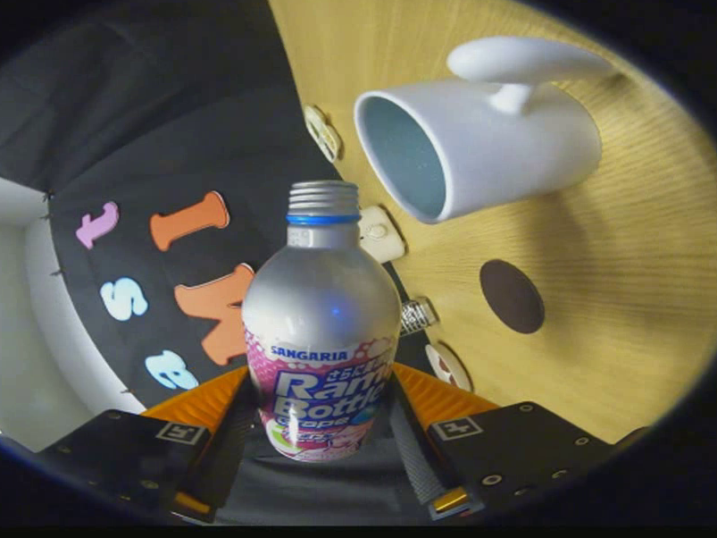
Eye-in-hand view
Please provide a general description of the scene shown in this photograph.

A wide-angle view shows a gripper with black and orange parts at a silver bottle with a pink and blue label. On one side is a light wooden surface with a white mug and a dark round disc, and on the other is black fabric bearing colourful cut-out letters. Several small objects lie near the boundary between the two.

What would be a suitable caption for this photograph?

A robotic gripper holds a metallic drink bottle near a white mug and colourful letters.

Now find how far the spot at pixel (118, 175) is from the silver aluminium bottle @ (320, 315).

1.110 m

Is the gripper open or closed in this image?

Closed around a bottle

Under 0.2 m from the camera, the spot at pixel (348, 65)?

no

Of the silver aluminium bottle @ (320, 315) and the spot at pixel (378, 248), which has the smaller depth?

the silver aluminium bottle @ (320, 315)

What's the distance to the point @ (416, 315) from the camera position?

0.578 m

